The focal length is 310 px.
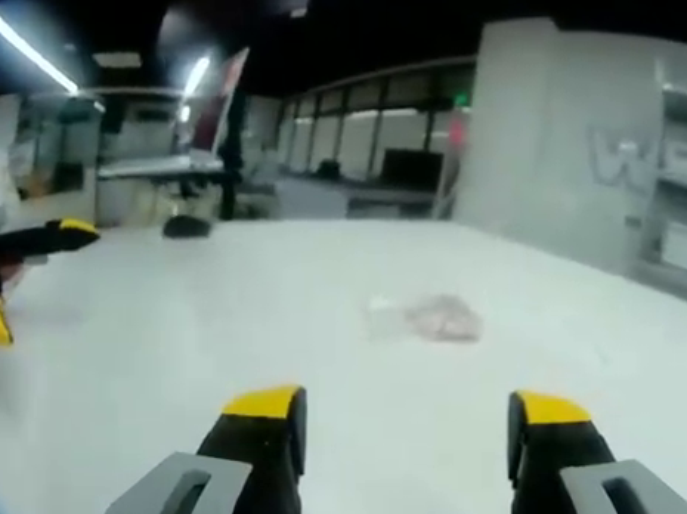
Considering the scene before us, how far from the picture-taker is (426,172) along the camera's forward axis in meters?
3.071

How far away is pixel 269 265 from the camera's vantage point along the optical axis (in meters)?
0.457

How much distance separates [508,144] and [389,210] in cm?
130.8

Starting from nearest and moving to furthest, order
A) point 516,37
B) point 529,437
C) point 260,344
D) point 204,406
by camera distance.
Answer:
point 529,437, point 204,406, point 260,344, point 516,37

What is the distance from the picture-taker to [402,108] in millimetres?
4078

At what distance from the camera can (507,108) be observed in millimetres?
2401

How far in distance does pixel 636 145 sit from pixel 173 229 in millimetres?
3032

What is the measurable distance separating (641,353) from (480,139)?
9.420 ft

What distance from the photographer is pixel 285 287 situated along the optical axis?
39.0cm

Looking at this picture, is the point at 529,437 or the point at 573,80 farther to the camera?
the point at 573,80

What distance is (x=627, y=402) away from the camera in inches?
6.85

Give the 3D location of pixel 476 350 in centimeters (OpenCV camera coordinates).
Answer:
(12.9, 9.5, 27.9)

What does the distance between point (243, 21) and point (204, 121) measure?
26.6cm

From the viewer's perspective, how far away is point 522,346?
28.7 centimetres

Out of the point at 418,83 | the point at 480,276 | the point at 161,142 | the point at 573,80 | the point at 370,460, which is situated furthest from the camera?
the point at 161,142

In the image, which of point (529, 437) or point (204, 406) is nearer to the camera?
point (529, 437)

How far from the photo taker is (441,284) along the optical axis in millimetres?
457

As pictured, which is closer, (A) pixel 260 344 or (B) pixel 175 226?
(A) pixel 260 344

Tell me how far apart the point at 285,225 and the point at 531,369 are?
2.004 ft

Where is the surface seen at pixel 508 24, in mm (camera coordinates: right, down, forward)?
(1555, -2402, 2185)

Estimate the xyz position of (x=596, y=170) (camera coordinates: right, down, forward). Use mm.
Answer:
(2099, -744, 1926)

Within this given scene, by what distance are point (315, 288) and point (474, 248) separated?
50.1cm

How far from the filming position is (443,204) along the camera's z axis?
2.879 meters
